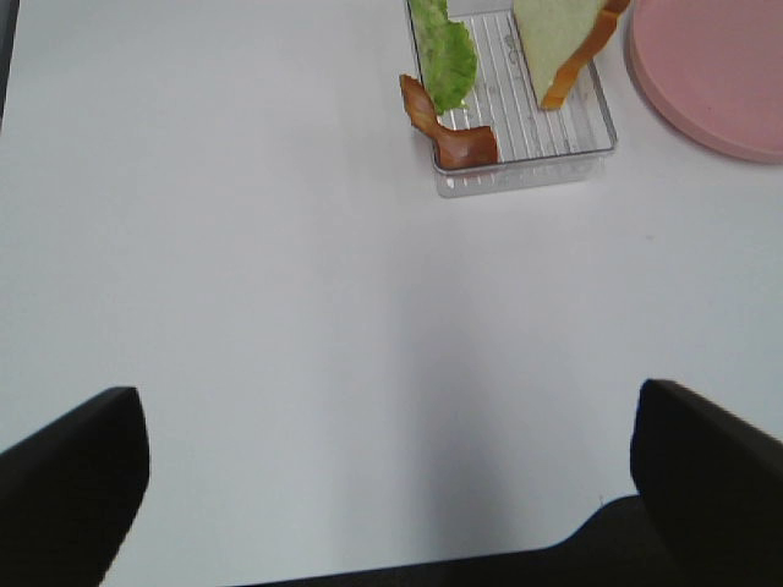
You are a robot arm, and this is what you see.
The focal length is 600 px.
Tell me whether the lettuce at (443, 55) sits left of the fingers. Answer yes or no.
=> no
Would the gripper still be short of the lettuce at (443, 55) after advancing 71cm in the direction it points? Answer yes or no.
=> no
